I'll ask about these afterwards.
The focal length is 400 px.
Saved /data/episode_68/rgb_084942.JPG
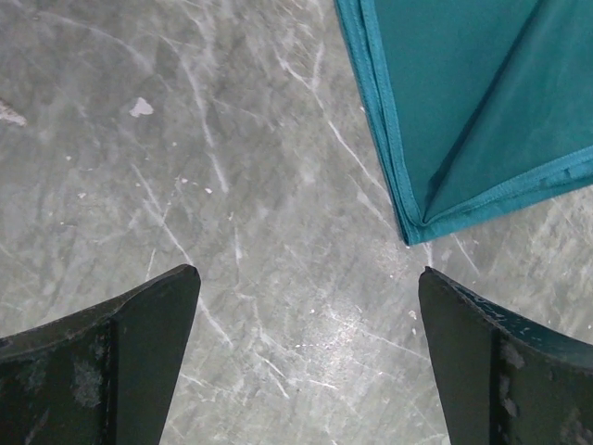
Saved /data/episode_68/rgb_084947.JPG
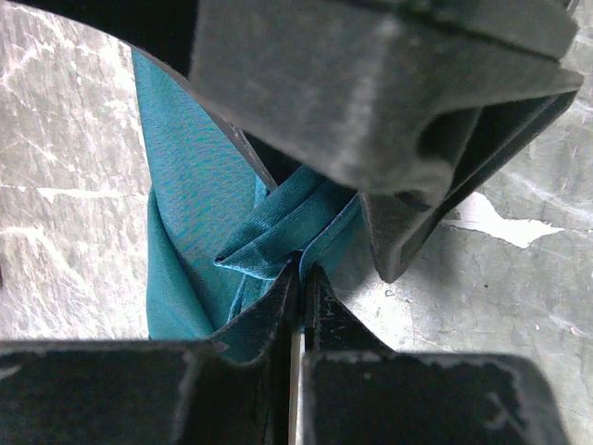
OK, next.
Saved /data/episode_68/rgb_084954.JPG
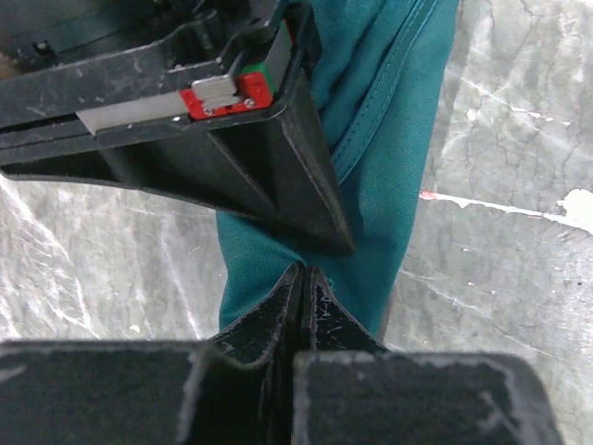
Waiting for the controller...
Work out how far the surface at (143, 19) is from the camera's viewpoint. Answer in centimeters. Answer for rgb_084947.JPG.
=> 7.5
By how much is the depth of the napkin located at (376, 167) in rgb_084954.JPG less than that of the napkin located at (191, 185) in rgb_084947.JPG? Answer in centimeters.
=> 6.5
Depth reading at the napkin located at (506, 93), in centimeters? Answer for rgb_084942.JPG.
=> 25.4
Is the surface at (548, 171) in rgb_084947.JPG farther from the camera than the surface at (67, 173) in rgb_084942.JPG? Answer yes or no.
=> No.
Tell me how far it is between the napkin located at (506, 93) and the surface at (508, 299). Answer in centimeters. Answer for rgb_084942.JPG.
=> 14.6
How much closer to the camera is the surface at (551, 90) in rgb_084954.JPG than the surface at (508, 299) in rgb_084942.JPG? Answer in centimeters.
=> 14.5
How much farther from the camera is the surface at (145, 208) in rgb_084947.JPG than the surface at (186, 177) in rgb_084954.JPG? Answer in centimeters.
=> 10.1
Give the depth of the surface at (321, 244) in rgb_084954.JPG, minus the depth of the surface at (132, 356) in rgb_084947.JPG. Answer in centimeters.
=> 12.2
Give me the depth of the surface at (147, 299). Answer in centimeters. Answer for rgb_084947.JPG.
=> 21.0
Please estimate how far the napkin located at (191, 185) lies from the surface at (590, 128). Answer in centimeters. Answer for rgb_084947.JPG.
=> 16.5
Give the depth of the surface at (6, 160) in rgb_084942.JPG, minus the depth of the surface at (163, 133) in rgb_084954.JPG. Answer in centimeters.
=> 14.6
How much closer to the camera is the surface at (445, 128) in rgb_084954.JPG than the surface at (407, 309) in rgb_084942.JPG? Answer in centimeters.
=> 12.4
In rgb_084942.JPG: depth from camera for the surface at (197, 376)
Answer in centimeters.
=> 27.3
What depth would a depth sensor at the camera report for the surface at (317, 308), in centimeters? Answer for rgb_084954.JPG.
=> 9.9
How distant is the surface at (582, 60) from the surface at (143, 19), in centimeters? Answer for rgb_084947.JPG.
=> 11.9
